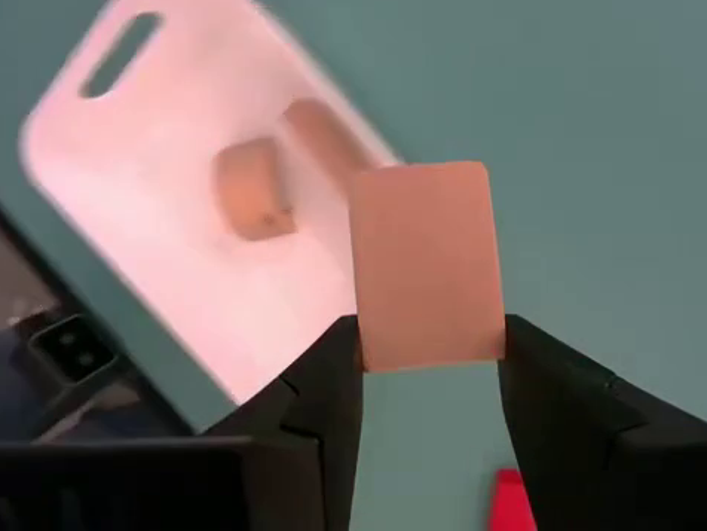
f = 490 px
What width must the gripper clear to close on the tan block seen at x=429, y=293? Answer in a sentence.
My estimate is 2.9 cm.
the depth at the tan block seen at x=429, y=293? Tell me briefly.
Roughly 9.8 cm from the viewpoint.
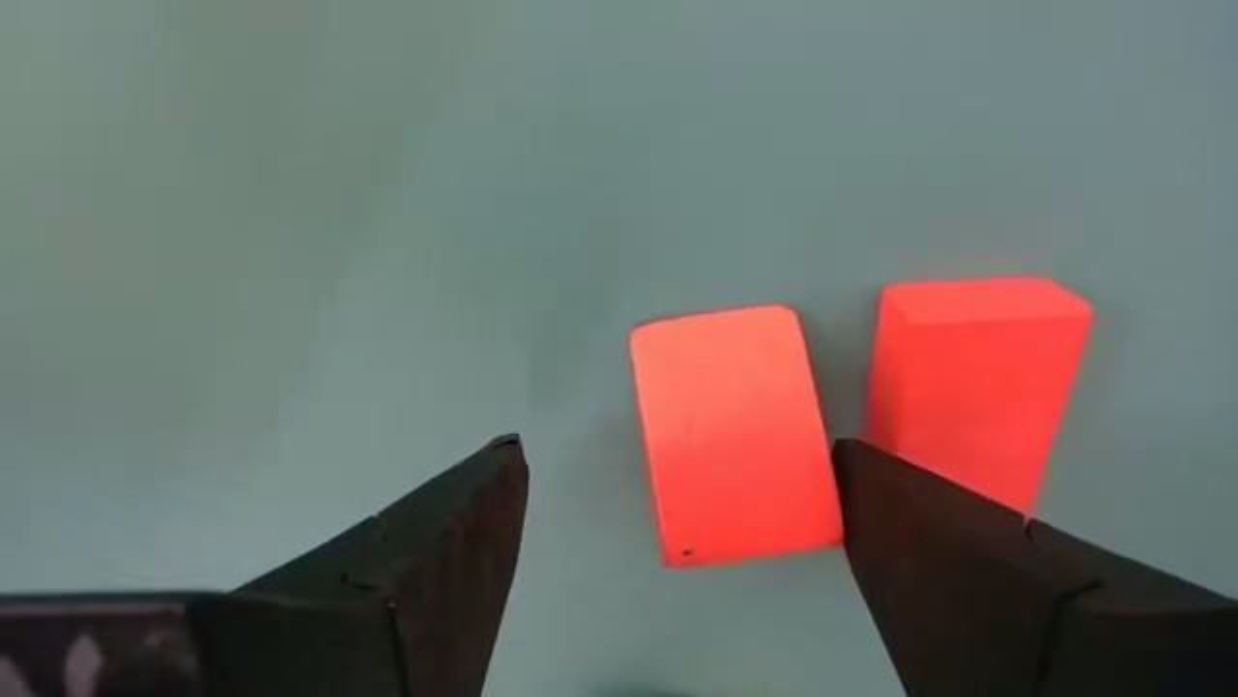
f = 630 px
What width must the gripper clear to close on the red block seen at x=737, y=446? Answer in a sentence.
My estimate is 2.8 cm.
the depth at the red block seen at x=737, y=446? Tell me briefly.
Roughly 9.8 cm from the viewpoint.
